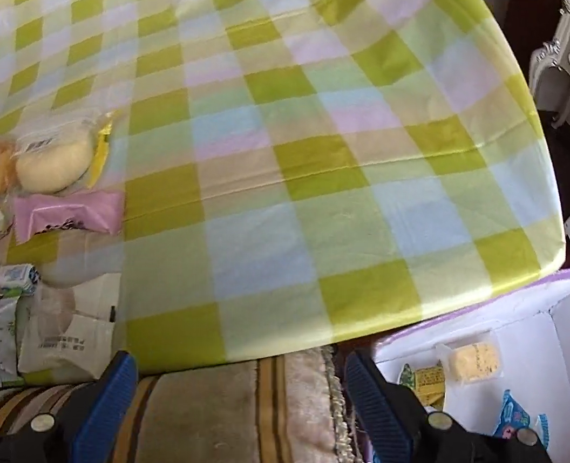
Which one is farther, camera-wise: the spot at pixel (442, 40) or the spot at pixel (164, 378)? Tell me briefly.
The spot at pixel (442, 40) is the more distant one.
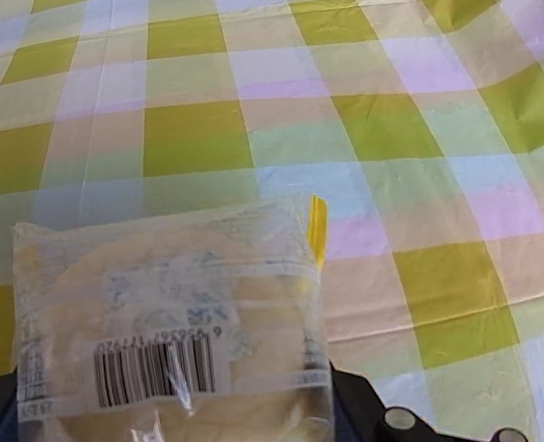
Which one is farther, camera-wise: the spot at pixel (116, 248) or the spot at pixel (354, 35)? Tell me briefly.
The spot at pixel (354, 35) is the more distant one.
